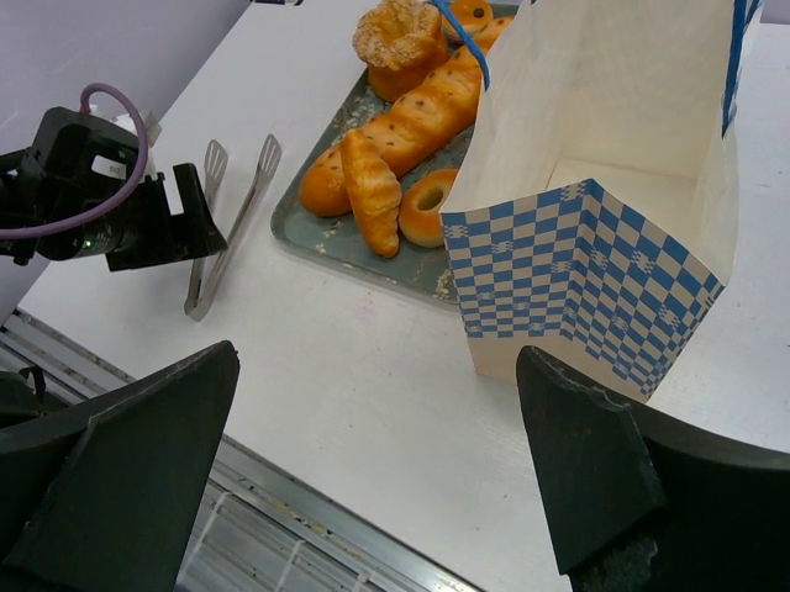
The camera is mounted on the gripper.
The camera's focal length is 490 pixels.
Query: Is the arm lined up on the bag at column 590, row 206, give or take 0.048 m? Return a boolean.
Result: false
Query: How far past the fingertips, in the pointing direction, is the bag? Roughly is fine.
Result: approx. 0.11 m
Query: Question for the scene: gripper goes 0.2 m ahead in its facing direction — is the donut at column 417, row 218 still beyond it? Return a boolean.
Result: true
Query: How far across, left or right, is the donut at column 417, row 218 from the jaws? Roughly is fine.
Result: 0.03 m to the right
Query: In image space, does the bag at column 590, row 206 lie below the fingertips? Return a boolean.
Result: false
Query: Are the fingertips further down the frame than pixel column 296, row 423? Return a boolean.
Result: false
